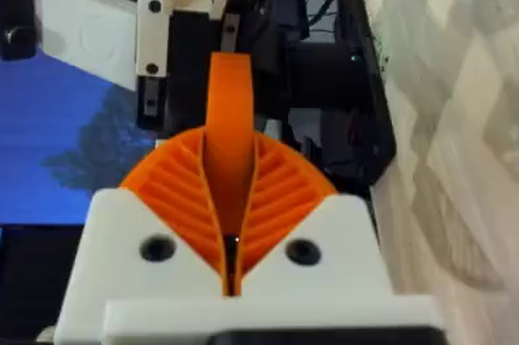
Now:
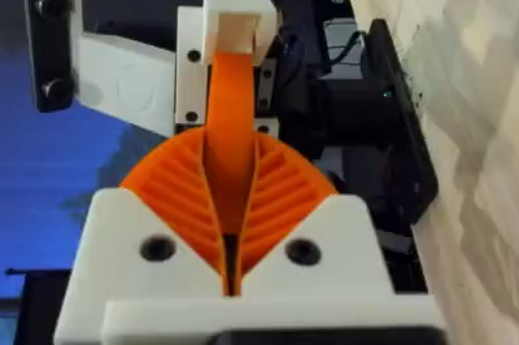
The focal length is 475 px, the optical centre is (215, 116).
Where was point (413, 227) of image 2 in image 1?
[371, 188]
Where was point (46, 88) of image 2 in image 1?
[7, 35]
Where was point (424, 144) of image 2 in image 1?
[387, 108]
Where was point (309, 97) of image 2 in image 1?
[278, 59]
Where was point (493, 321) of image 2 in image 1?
[435, 276]
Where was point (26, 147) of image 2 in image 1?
[5, 102]
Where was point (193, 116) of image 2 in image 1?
[154, 68]
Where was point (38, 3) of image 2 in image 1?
out of view
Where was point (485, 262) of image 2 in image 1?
[432, 221]
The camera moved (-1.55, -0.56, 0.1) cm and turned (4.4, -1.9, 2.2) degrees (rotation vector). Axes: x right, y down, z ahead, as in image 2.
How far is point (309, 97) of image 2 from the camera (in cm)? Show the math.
In image 1: (278, 59)
Lens distortion: small
Corrected for the turn = (278, 59) rotated by (-4.4, 1.9, -2.2) degrees = (292, 93)
Parallax in x = 292 - 309 = -17 px
Pixels from centre = 292 - 215 = 77 px
Depth = (focal length * move right - pixels from centre * move ahead) / parallax = (475 * (-1.55) - 77 * 0.1) / (-17) = (-736.25 - 7.7) / (-17) = -743.95 / (-17) = 43.8 cm
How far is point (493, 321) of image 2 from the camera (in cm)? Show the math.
In image 1: (435, 276)
Lens distortion: small
Corrected for the turn = (435, 276) rotated by (-4.4, 1.9, -2.2) degrees = (468, 311)
Parallax in x = 468 - 493 = -25 px
Pixels from centre = 468 - 215 = 253 px
Depth = (focal length * move right - pixels from centre * move ahead) / parallax = (475 * (-1.55) - 253 * 0.1) / (-25) = (-736.25 - 25.3) / (-25) = -761.55 / (-25) = 30.5 cm
